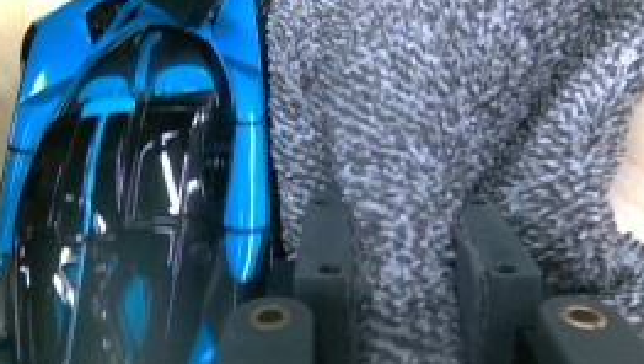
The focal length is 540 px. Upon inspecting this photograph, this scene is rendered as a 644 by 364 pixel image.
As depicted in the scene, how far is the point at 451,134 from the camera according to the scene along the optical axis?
8.0 centimetres

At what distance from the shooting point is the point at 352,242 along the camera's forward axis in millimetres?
78

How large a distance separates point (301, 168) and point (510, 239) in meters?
0.041

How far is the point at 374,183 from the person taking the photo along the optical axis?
79 mm

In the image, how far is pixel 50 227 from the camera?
0.104 m

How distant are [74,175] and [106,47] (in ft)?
0.147

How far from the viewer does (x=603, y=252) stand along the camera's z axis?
0.081 m

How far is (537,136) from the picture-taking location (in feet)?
0.281

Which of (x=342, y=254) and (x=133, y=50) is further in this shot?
(x=133, y=50)

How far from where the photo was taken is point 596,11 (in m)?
0.088

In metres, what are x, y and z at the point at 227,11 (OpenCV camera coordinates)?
(-0.023, -0.042, 0.135)

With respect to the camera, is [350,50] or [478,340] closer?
[478,340]

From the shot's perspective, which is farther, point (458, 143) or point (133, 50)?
point (133, 50)

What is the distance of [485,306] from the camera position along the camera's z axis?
67 millimetres

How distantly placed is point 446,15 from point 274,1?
59mm

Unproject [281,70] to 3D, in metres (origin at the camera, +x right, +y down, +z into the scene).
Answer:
(-0.008, -0.022, 0.109)

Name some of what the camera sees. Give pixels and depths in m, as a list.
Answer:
- grey terry cloth (468, 92): 0.081 m

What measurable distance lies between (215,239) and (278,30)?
1.77 inches
